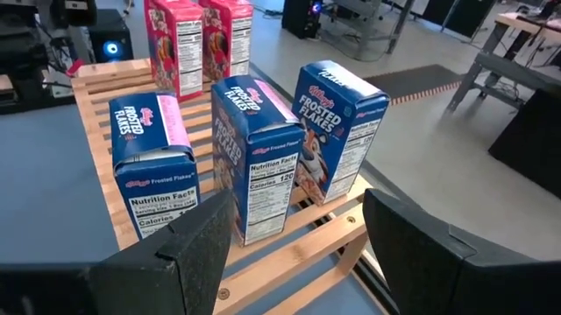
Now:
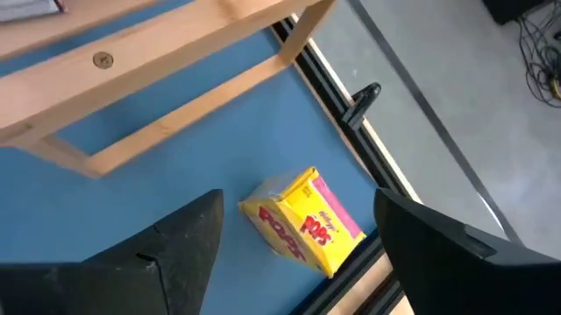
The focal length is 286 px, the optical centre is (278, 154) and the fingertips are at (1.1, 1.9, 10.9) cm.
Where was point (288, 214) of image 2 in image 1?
out of view
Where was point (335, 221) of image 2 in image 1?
out of view
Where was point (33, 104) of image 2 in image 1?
out of view
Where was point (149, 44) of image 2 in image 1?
[250, 280]
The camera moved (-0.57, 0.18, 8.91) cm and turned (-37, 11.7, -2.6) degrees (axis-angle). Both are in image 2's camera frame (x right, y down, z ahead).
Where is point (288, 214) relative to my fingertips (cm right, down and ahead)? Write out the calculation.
In image 1: out of view, so can't triangulate
Depth by eye ≈ 20.2 cm
Right of the camera = (x - centre x) · depth / focal length = (288 - 278) · 20.2 / 286 = 0.7 cm
Down from the camera = (y - centre y) · depth / focal length = (214 - 154) · 20.2 / 286 = 4.2 cm
From the fingertips = (right, down, depth) - fingertips = (0.7, 4.2, 20.2) - (1.1, 1.9, 10.9) = (-0.4, 2.3, 9.3) cm
Between the fingers? no
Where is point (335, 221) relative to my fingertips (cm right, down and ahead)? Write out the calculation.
In image 1: out of view, so can't triangulate
Depth by eye ≈ 21.0 cm
Right of the camera = (x - centre x) · depth / focal length = (335 - 278) · 21.0 / 286 = 4.2 cm
Down from the camera = (y - centre y) · depth / focal length = (221 - 154) · 21.0 / 286 = 4.9 cm
From the fingertips = (right, down, depth) - fingertips = (4.2, 4.9, 21.0) - (1.1, 1.9, 10.9) = (3.1, 3.0, 10.1) cm
Between the fingers? no
